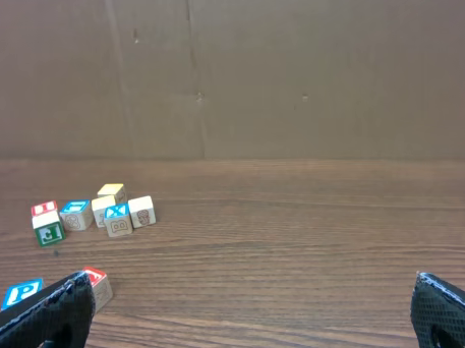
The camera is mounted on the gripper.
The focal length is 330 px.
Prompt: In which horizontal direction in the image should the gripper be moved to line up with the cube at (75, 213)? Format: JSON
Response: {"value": "left"}

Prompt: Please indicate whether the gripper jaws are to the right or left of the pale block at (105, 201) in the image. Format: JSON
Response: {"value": "right"}

